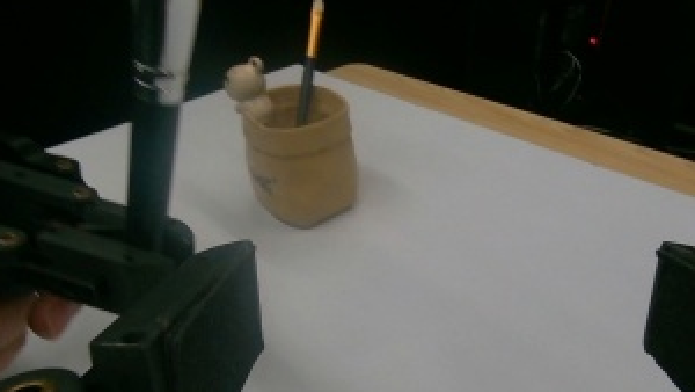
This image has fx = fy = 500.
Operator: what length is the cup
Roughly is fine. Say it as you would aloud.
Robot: one hundred millimetres
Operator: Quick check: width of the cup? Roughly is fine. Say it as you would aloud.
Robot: seventy millimetres
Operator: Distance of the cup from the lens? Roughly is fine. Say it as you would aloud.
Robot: three hundred sixteen millimetres
